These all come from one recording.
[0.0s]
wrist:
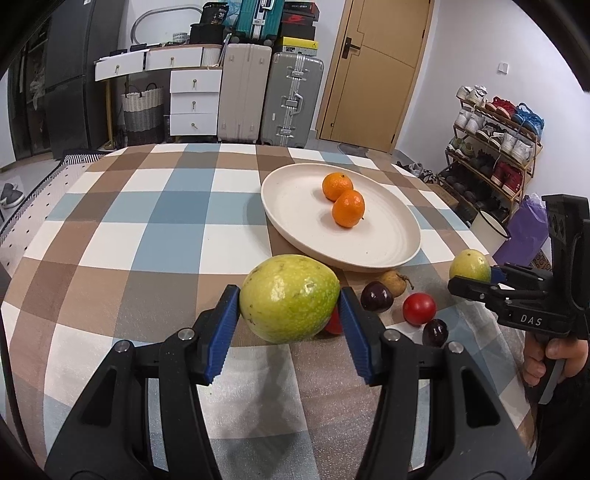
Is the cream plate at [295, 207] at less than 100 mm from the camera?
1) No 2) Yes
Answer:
1
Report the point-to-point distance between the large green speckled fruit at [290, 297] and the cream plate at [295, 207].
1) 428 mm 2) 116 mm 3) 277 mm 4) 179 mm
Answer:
4
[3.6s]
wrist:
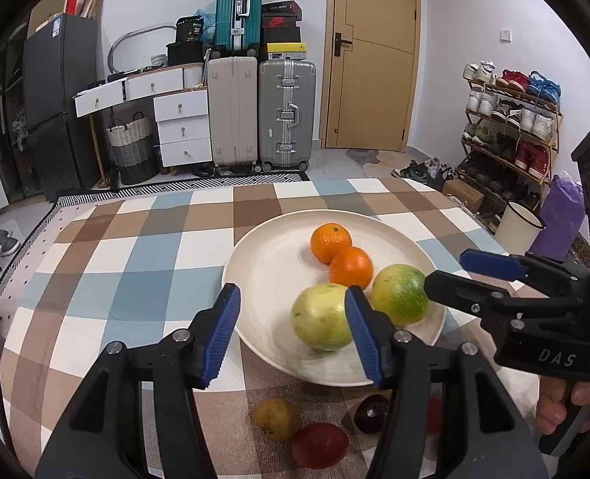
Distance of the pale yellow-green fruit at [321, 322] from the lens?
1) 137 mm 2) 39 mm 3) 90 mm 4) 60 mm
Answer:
1
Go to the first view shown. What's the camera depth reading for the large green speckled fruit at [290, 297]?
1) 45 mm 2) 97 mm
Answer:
2
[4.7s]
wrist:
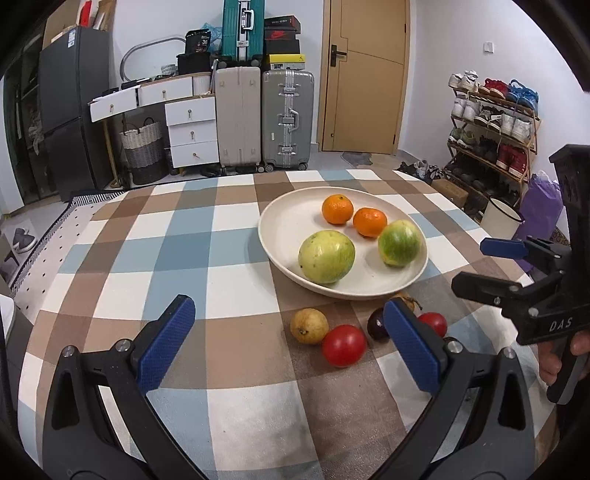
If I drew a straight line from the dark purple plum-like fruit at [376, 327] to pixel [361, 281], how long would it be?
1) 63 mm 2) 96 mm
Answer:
1
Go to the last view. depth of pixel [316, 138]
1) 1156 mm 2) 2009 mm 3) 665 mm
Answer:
2
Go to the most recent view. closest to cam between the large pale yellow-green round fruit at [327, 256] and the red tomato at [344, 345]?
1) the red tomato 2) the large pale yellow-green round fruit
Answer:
1
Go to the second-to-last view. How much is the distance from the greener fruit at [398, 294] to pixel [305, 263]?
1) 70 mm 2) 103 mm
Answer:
2
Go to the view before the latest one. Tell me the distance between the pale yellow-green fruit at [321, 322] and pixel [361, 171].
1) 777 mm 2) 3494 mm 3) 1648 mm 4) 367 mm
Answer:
3
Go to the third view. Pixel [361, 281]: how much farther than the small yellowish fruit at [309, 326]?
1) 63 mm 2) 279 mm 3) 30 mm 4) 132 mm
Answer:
1
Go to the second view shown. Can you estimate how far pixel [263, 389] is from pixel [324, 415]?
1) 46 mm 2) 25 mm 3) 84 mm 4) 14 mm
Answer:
1
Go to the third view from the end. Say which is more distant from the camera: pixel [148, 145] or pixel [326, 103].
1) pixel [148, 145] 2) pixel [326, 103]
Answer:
2
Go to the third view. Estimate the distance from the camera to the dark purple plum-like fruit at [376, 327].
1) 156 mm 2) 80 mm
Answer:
1
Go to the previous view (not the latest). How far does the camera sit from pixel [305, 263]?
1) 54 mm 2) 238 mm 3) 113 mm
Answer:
2
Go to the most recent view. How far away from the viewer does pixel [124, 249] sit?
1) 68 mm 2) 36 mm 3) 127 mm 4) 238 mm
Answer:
4
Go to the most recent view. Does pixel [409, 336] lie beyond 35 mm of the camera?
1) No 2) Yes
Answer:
2
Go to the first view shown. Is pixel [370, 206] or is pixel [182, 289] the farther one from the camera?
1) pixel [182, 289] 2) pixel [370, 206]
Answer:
2
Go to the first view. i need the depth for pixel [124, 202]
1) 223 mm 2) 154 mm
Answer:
1
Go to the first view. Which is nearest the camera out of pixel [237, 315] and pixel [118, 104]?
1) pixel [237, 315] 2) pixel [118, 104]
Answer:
1
